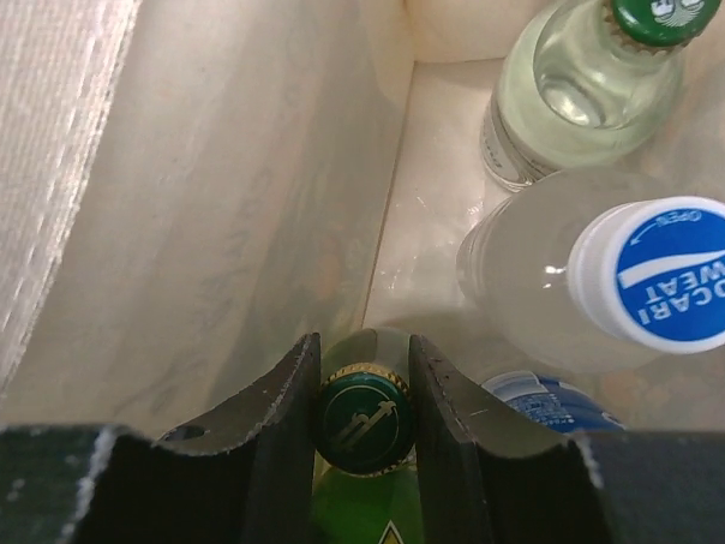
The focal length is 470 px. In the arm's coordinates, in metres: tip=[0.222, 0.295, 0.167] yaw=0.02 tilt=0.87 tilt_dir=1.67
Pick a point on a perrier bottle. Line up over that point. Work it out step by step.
Perrier bottle: at (365, 509)
Where the gripper would land: (365, 344)
Gap right in the picture ≈ -0.008 m
Gap up in the picture ≈ -0.088 m
Picture right, in the arm's axes = (cos(yaw), sin(yaw)) = (cos(0.02), sin(0.02)) = (1.000, 0.020)
Picture up, in the arm's axes = (-sin(yaw), cos(yaw)) = (-0.020, 1.000)
Move = gap right × picture right + gap up × picture up = -0.008 × (1.000, 0.020) + (-0.088) × (-0.020, 1.000) = (-0.006, -0.088) m
New position = tip + move = (0.222, 0.295) + (-0.006, -0.088) = (0.216, 0.207) m
Distance to move = √((-0.006)² + (-0.088)²) = 0.088 m
Lined up already (within 0.02 m)? 0.088 ≥ 0.02, so no
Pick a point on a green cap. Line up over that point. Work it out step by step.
Green cap: at (361, 419)
Where the gripper would land: (365, 344)
Gap right in the picture ≈ 0.003 m
Gap up in the picture ≈ -0.016 m
Picture right, in the arm's axes = (cos(yaw), sin(yaw)) = (cos(0.02), sin(0.02)) = (1.000, 0.020)
Picture up, in the arm's axes = (-sin(yaw), cos(yaw)) = (-0.020, 1.000)
Move = gap right × picture right + gap up × picture up = 0.003 × (1.000, 0.020) + (-0.016) × (-0.020, 1.000) = (0.003, -0.016) m
New position = tip + move = (0.222, 0.295) + (0.003, -0.016) = (0.225, 0.279) m
Distance to move = √(0.003² + (-0.016)²) = 0.016 m
Lined up already (within 0.02 m)? 0.016 < 0.02, so yes
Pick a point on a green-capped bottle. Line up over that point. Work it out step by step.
Green-capped bottle: at (588, 84)
Where the gripper would land: (365, 344)
Gap right in the picture ≈ 0.071 m
Gap up in the picture ≈ 0.081 m
Picture right, in the arm's axes = (cos(yaw), sin(yaw)) = (cos(0.02), sin(0.02)) = (1.000, 0.020)
Picture up, in the arm's axes = (-sin(yaw), cos(yaw)) = (-0.020, 1.000)
Move = gap right × picture right + gap up × picture up = 0.071 × (1.000, 0.020) + 0.081 × (-0.020, 1.000) = (0.069, 0.082) m
New position = tip + move = (0.222, 0.295) + (0.069, 0.082) = (0.291, 0.377) m
Distance to move = √(0.069² + 0.082²) = 0.107 m
Lined up already (within 0.02 m)? 0.107 ≥ 0.02, so no
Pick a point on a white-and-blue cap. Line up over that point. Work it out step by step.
White-and-blue cap: at (658, 267)
Where the gripper would land: (365, 344)
Gap right in the picture ≈ 0.061 m
Gap up in the picture ≈ 0.022 m
Picture right, in the arm's axes = (cos(yaw), sin(yaw)) = (cos(0.02), sin(0.02)) = (1.000, 0.020)
Picture up, in the arm's axes = (-sin(yaw), cos(yaw)) = (-0.020, 1.000)
Move = gap right × picture right + gap up × picture up = 0.061 × (1.000, 0.020) + 0.022 × (-0.020, 1.000) = (0.061, 0.023) m
New position = tip + move = (0.222, 0.295) + (0.061, 0.023) = (0.283, 0.318) m
Distance to move = √(0.061² + 0.023²) = 0.065 m
Lined up already (within 0.02 m)? 0.065 ≥ 0.02, so no
